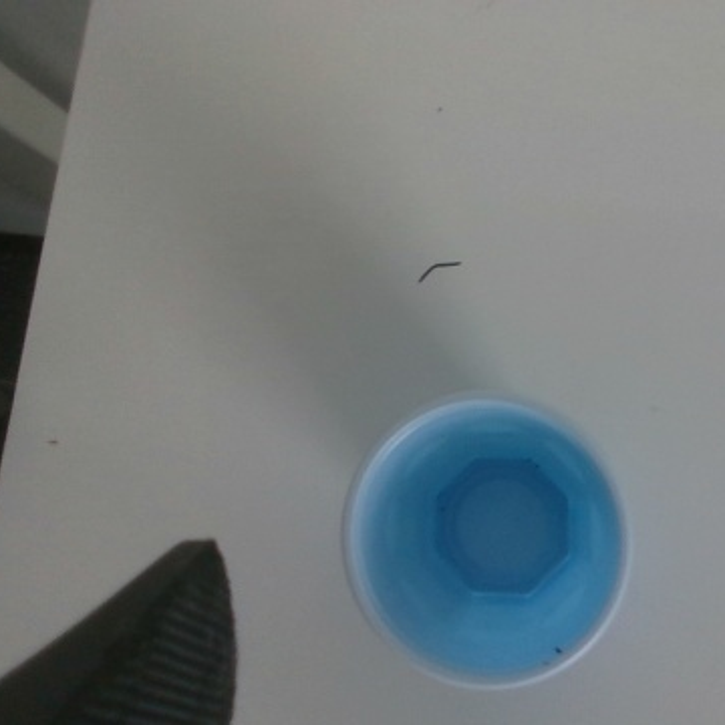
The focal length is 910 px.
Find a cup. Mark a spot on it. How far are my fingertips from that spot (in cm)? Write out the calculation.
Where the fingertips would meet: at (517, 600), depth ≈ 11.9 cm
Cup: at (484, 534), depth ≈ 30.7 cm
Ahead = object depth - fingertip depth = 30.7 - 11.9 = 18.8 cm
Right of the fingertips ≈ -0.5 cm
Down from the fingertips ≈ 2.7 cm
Distance = √(ahead² + right² + down²) = √(18.8² + (-0.5)² + 2.7²) = 19.0 cm
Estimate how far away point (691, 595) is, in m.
0.302
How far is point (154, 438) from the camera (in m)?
0.325
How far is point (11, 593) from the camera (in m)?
0.317
